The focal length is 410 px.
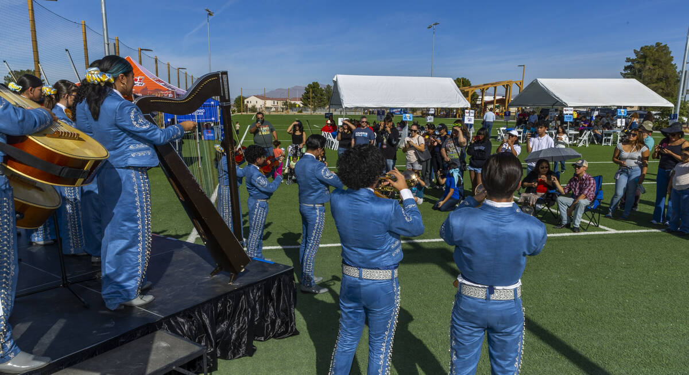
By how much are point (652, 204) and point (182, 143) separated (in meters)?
9.31

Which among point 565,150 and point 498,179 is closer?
point 498,179

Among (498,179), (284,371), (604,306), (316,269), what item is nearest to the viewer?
(498,179)

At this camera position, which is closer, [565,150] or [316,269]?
[316,269]

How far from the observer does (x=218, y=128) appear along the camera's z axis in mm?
3775

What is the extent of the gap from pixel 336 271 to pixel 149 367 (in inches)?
117

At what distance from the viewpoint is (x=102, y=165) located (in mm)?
2877

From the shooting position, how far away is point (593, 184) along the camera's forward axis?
6758mm

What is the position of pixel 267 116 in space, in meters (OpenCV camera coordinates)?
(-10.81, -9.97, 57.09)

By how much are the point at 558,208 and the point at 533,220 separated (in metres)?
5.64

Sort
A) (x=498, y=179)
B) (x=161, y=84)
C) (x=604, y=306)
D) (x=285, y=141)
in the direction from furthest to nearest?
(x=285, y=141)
(x=161, y=84)
(x=604, y=306)
(x=498, y=179)

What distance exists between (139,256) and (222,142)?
112 cm

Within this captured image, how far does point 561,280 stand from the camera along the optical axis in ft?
16.1

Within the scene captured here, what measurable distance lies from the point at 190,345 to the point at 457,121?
8.16 m

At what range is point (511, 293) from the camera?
2219 mm

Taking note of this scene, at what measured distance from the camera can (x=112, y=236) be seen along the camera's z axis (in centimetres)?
299

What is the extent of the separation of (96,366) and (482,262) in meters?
2.34

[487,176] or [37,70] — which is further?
[37,70]

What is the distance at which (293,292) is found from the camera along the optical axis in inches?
153

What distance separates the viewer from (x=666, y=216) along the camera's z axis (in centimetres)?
710

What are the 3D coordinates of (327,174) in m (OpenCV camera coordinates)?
(-0.17, -0.13, 4.16)

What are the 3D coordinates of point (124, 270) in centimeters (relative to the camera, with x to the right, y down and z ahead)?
(-165, 62, 306)

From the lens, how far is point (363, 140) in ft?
32.8
